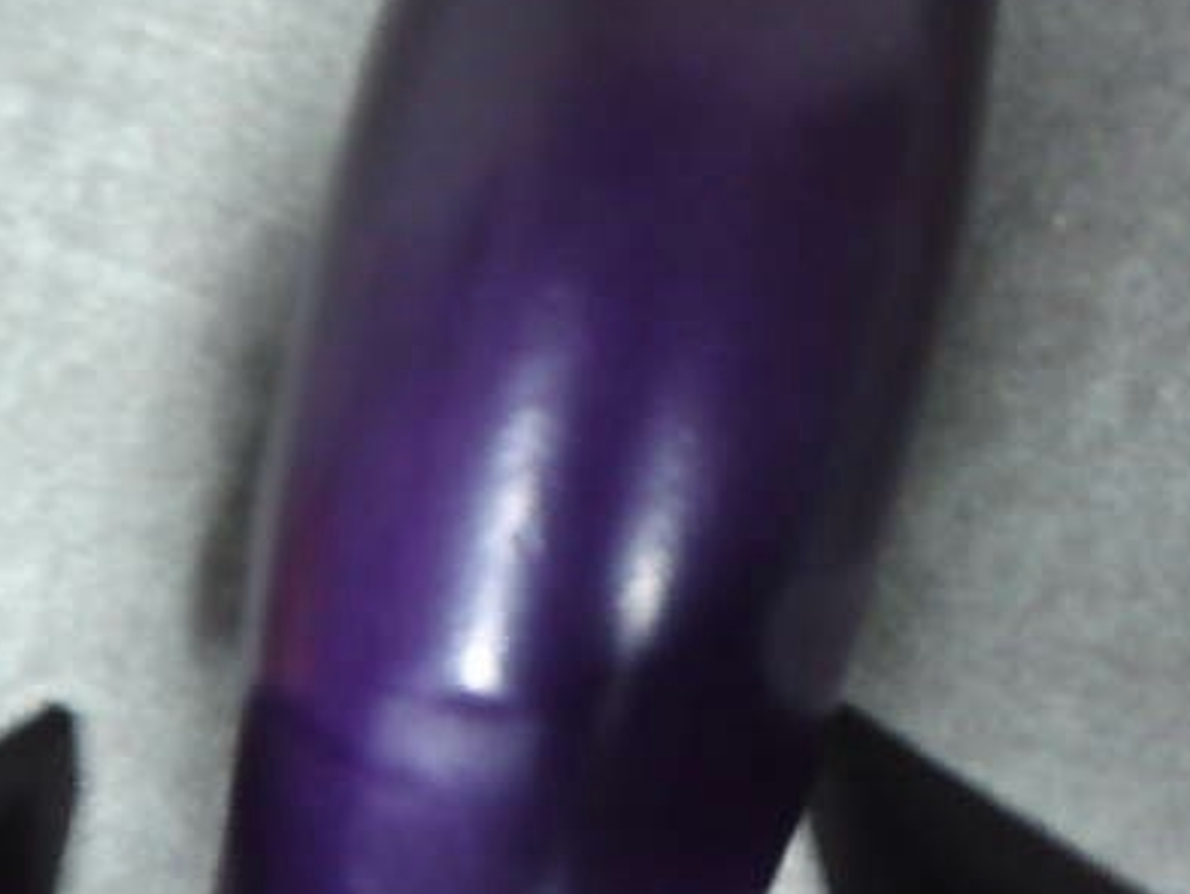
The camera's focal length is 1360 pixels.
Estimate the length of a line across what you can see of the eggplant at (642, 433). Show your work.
Real size ~ 4.0 cm
Edge pixels: (304, 363), (891, 485)
Size in pixels = sqrt((891 - 304)**2 + (485 - 363)**2) = 600 px
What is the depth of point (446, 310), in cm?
8.2
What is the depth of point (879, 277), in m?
0.084
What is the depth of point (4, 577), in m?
0.140
